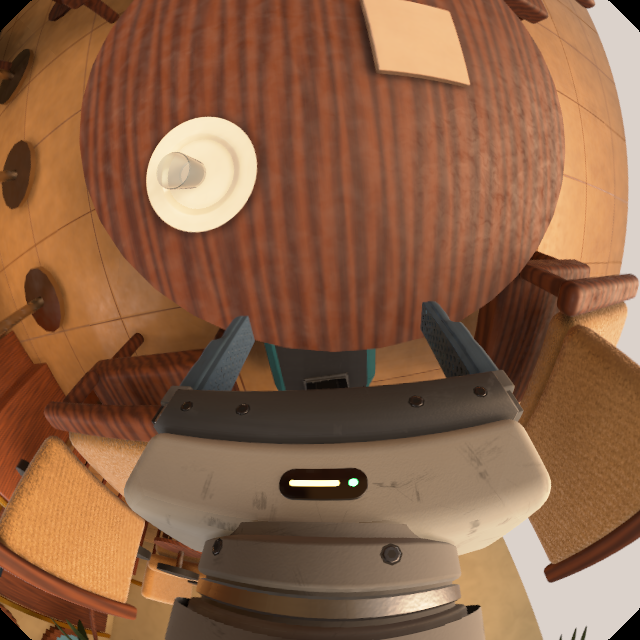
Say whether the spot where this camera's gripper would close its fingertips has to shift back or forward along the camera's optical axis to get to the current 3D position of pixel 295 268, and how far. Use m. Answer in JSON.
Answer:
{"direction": "forward", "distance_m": 0.409}

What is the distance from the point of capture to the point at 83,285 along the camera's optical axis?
1006mm

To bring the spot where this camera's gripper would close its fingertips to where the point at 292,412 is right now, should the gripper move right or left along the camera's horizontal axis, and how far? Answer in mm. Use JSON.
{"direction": "left", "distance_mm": 17}

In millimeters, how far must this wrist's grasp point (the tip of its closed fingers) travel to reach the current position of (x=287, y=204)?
431

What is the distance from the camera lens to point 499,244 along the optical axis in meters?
0.576

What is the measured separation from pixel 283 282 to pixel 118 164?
52.3 cm

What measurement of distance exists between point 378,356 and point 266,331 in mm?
843

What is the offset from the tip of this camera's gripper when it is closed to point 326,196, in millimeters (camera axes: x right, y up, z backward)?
(4, 263, -344)

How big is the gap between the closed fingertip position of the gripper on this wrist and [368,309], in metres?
0.482

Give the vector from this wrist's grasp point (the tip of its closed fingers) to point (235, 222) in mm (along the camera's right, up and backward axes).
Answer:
(-193, 213, -351)

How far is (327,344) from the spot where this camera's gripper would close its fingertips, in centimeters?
50.7

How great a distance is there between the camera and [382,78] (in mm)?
385

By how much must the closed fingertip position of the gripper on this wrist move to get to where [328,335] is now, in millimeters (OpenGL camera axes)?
(12, -38, -492)

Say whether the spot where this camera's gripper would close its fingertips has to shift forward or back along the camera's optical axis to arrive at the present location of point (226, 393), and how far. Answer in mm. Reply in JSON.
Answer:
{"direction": "back", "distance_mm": 85}

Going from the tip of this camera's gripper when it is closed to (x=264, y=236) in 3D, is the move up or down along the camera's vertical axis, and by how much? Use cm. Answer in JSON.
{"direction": "up", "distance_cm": 18.3}

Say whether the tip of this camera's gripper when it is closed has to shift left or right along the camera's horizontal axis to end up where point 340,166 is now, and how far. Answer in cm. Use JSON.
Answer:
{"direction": "right", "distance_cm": 3.3}

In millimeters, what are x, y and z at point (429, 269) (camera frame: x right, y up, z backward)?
(272, 125, -597)

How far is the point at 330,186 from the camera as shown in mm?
498

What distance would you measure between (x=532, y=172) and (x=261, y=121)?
73.5 cm

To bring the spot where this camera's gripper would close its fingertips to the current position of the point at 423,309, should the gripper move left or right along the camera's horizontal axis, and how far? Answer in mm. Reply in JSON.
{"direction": "right", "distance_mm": 54}
